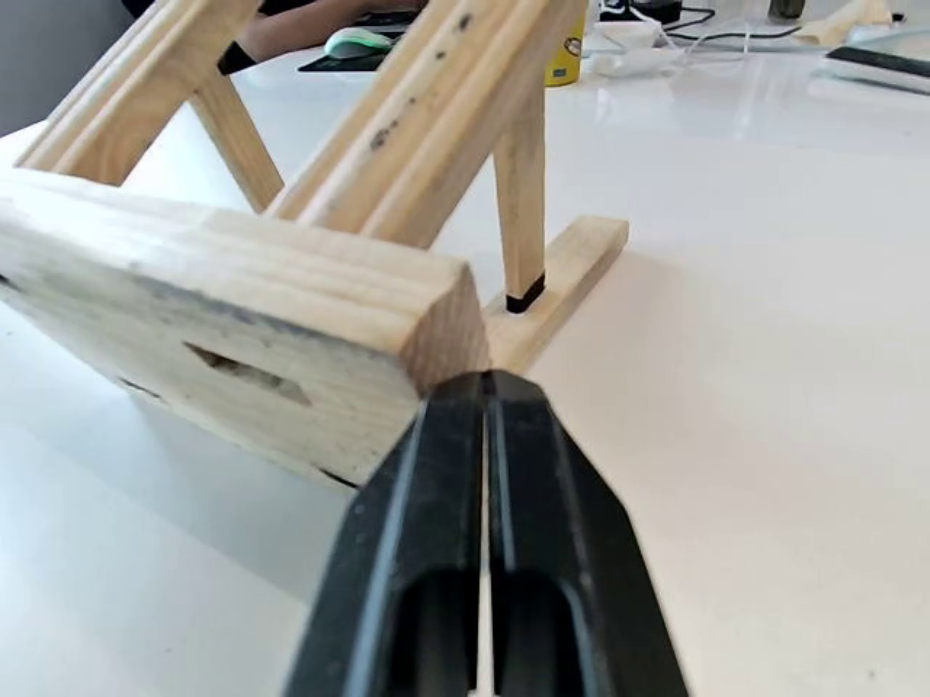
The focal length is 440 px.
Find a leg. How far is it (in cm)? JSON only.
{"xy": [520, 145], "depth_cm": 18.0}
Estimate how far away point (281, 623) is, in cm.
16.4
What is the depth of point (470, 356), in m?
0.098
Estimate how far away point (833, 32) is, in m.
0.587
